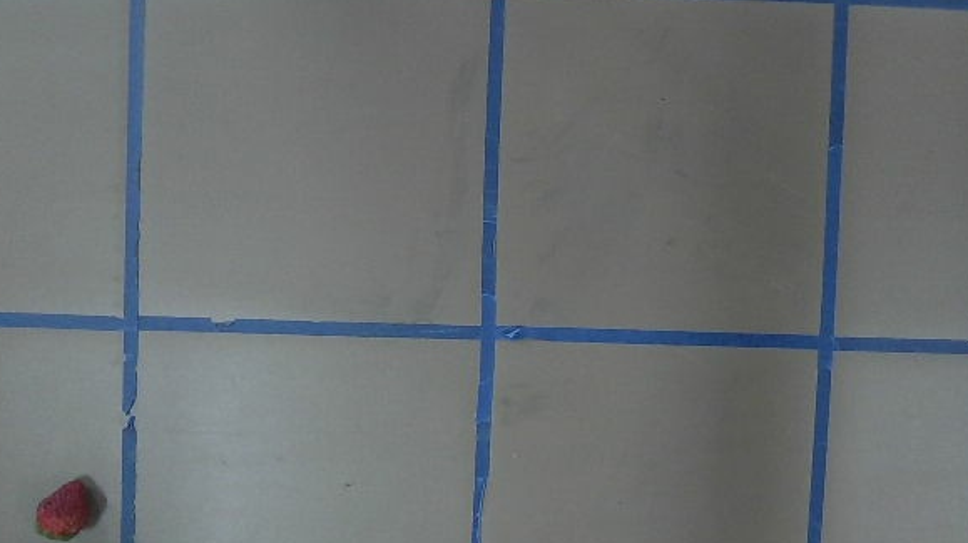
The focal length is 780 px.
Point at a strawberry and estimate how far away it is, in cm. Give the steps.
Location: (66, 512)
Edges: (52, 494), (80, 532)
Size in pixels = √((80 − 52)² + (532 − 494)²) = 47 px
Actual size ≈ 3.1 cm
Depth = focal length × actual size / size in pixels = 780 × 3.1 / 47 = 51.4 cm
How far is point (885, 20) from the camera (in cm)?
52.9
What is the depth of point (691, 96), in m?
0.528
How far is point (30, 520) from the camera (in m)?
0.525
